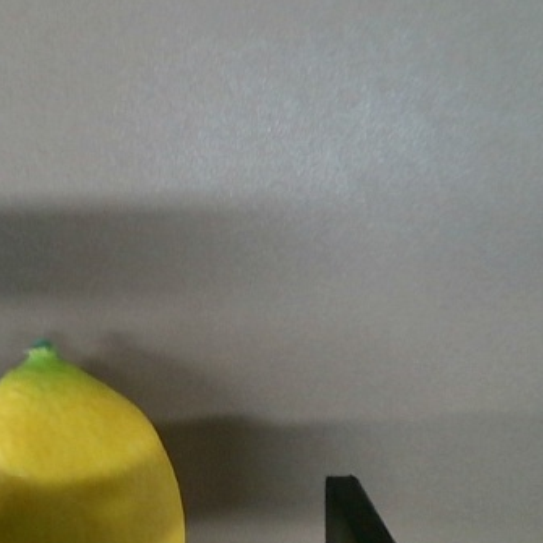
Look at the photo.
Input: Which direction and how far sideways to align the fingertips with the lemon near (70, 498)?
Output: 1.7 cm to the left
